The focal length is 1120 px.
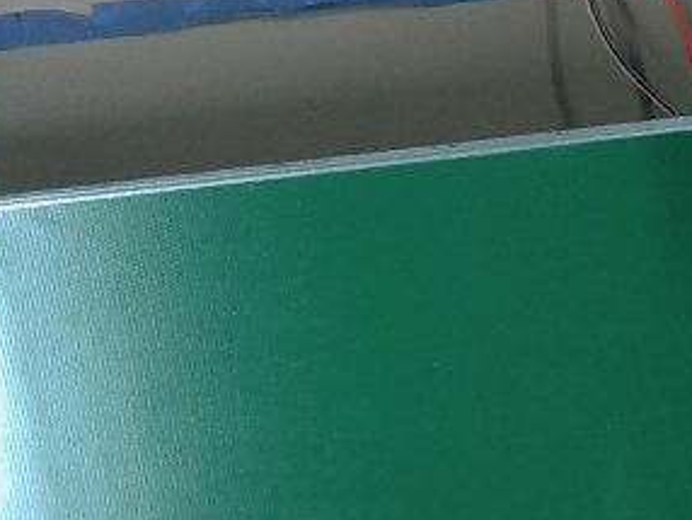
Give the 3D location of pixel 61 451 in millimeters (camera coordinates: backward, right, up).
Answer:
(-270, -64, -44)

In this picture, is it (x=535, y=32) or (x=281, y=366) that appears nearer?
(x=281, y=366)

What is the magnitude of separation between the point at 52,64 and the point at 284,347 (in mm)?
120

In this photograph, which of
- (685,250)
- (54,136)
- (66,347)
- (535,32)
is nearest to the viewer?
(685,250)

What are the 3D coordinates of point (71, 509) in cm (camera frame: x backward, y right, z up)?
(-27.3, -6.2, -5.7)

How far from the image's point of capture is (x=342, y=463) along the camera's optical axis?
26.3 centimetres

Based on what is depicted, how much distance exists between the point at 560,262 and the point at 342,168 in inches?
2.08

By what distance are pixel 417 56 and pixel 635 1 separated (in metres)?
0.06

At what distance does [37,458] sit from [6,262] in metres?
0.05

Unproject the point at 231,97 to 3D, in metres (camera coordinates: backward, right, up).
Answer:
(-0.322, -0.032, 0.046)

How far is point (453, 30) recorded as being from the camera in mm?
311

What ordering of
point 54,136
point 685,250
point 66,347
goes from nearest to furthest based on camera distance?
point 685,250, point 66,347, point 54,136

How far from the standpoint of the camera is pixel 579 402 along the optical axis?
0.25 m

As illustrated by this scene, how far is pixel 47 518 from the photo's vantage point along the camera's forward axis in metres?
0.27

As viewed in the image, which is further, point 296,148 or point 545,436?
point 296,148

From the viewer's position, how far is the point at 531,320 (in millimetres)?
252

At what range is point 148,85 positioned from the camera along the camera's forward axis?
12.77 inches

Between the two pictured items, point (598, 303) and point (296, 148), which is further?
point (296, 148)

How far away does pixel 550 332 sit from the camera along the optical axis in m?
0.25

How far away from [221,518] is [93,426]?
3.6cm

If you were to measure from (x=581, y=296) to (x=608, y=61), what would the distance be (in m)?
0.09

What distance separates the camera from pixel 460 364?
0.26 m

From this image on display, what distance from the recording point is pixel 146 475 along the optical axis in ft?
0.88
